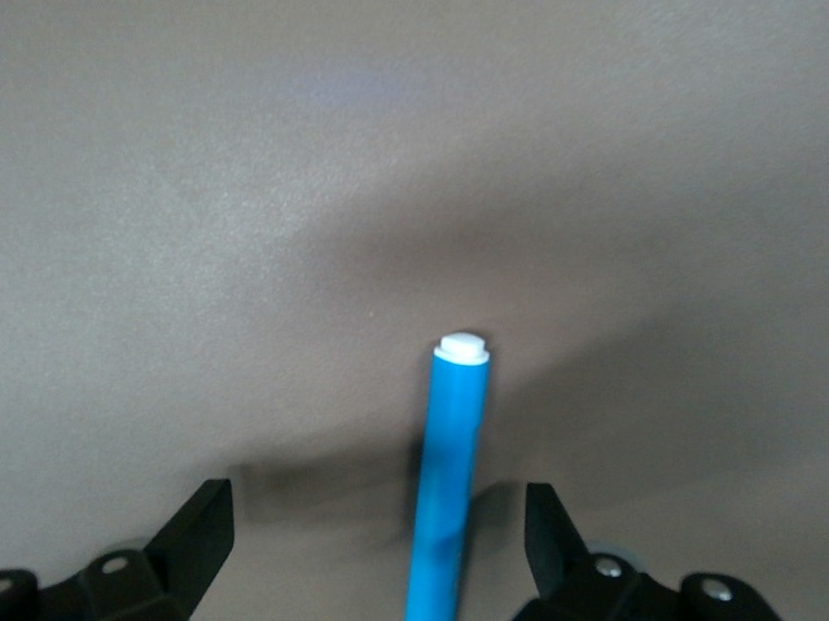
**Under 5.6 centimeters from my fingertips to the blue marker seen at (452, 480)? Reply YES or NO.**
YES.

